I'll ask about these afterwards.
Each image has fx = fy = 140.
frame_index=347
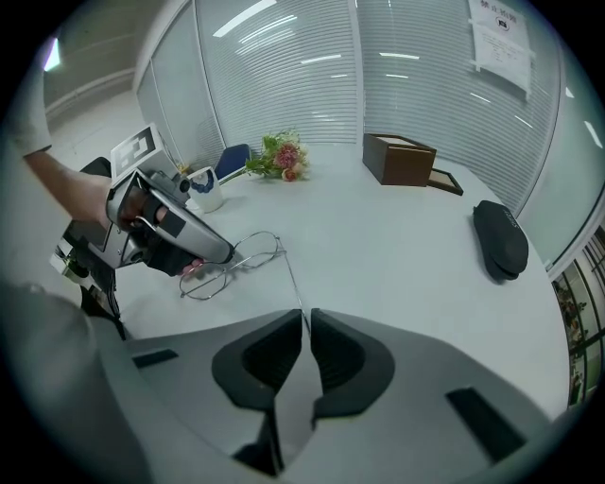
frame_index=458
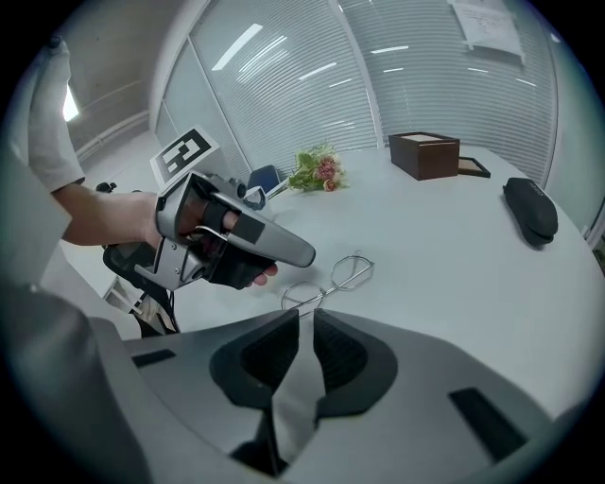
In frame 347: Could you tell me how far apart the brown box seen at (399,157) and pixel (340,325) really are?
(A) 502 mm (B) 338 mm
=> B
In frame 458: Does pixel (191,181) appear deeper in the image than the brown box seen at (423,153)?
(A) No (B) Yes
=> A
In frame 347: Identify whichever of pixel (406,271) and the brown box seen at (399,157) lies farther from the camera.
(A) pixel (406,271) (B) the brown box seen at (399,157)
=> B
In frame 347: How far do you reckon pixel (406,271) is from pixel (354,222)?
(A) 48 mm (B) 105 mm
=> B
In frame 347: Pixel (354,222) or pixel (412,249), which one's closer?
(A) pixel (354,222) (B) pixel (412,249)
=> B
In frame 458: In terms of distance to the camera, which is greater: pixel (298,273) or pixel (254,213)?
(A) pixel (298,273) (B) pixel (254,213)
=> A
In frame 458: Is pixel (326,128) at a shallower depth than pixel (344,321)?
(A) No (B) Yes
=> A
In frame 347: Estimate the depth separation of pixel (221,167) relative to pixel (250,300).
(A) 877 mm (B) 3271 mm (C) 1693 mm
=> A
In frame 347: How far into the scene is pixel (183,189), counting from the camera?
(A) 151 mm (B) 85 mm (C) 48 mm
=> A
